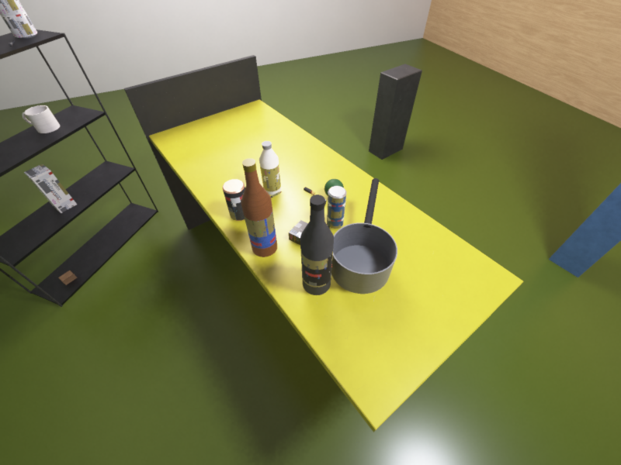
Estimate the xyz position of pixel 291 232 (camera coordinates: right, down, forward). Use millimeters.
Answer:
(-56, -1, 904)

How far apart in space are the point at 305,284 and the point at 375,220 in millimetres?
341

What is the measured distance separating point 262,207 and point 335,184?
0.336m

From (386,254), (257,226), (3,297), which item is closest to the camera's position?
(257,226)

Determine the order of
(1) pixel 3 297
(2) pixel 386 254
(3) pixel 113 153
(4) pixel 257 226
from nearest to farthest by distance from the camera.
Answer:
(4) pixel 257 226 < (2) pixel 386 254 < (1) pixel 3 297 < (3) pixel 113 153

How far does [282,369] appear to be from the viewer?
1256 mm

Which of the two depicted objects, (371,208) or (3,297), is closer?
(371,208)

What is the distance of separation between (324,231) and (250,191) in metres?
0.211

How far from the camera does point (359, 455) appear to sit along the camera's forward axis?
106.3cm

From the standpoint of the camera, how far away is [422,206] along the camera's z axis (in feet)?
6.215

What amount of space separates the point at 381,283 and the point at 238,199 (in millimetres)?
476

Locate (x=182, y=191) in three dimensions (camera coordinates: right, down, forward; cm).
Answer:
(-66.8, -21.3, 160.3)

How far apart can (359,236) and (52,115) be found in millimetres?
1380

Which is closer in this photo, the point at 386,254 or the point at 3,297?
the point at 386,254

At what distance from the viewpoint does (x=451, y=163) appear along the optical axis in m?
2.192

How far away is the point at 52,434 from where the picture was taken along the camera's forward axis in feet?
3.647

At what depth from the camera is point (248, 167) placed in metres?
0.678

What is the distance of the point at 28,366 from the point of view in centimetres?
127.1

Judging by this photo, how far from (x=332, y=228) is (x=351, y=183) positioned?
23.8cm

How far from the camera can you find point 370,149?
226.7cm

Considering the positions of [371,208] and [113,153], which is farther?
[113,153]

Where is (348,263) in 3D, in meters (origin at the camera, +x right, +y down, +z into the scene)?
(0.108, 0.088, 0.861)

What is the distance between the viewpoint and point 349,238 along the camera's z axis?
0.878 m
